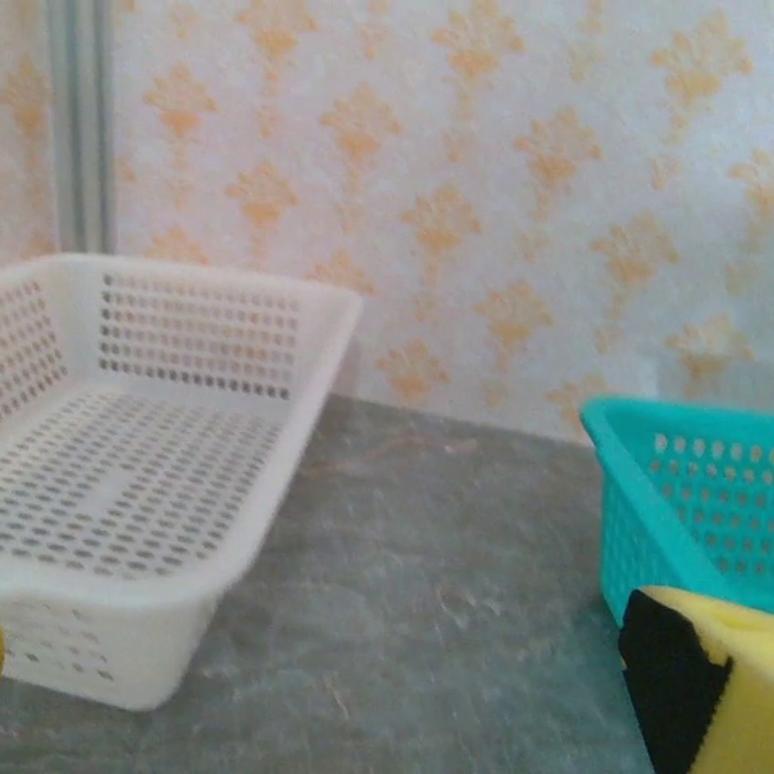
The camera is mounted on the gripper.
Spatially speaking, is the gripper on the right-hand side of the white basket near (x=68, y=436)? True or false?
True.
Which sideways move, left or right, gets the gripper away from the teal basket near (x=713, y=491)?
Left.
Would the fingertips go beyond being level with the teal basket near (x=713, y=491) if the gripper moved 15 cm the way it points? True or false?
False.
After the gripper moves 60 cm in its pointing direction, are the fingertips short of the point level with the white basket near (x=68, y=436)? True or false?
False.
